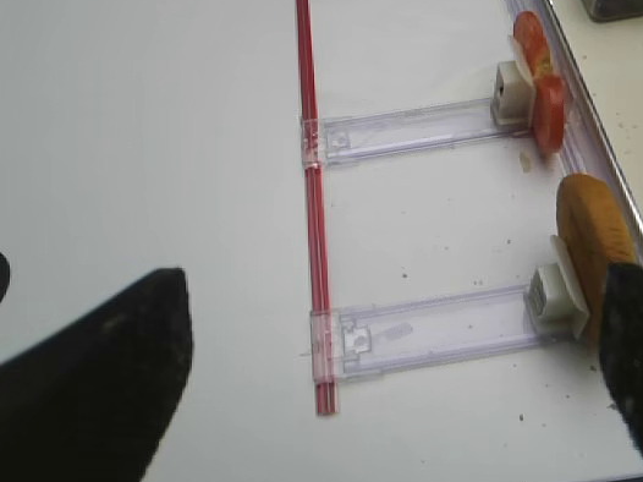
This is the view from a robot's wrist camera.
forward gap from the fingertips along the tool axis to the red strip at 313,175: 0.26m.
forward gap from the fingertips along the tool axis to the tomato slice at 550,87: 0.24m.
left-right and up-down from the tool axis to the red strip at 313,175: 0.05m left / 0.08m down.
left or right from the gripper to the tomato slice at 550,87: Right.
